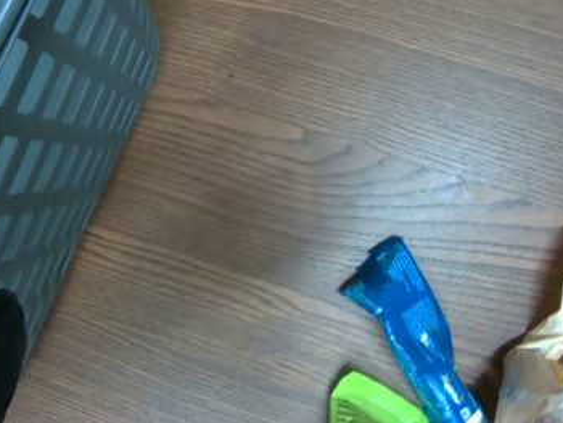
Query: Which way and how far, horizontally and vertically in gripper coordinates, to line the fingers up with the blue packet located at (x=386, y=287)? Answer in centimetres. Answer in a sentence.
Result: Shift 7.0 cm to the right and 19.2 cm down.
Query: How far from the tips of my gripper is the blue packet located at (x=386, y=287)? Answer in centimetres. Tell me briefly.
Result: My estimate: 30.1 cm.
